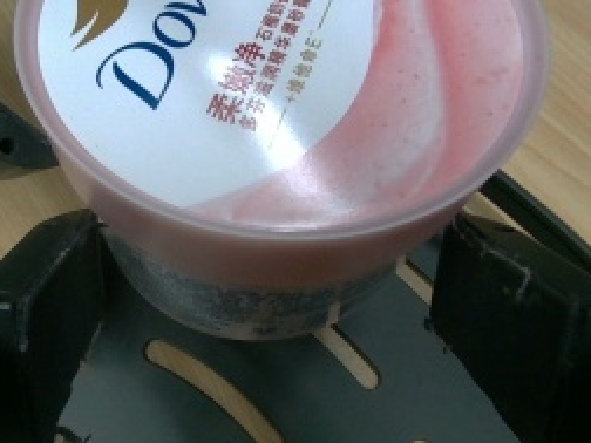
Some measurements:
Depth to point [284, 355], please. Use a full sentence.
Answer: Seen from the camera, point [284, 355] lies at a depth of 18 centimetres.
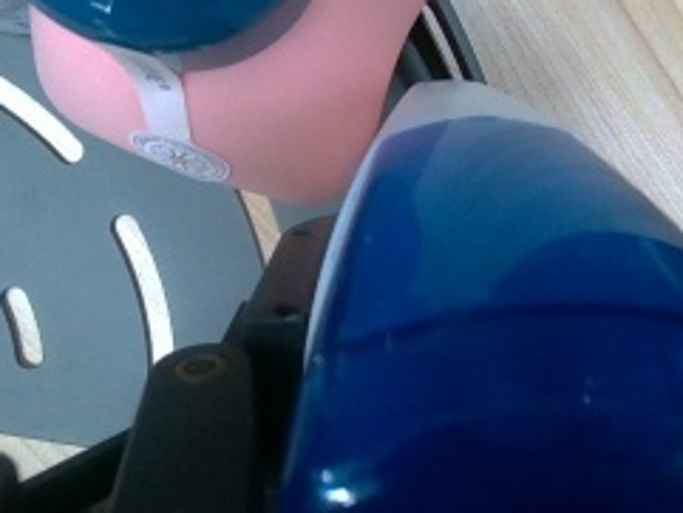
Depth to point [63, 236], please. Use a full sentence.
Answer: Seen from the camera, point [63, 236] lies at a depth of 20 centimetres.
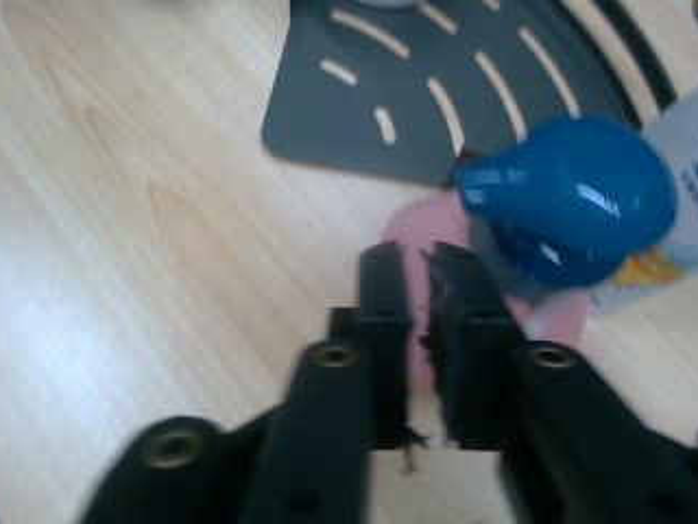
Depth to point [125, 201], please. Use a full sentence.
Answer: Seen from the camera, point [125, 201] lies at a depth of 24 centimetres.
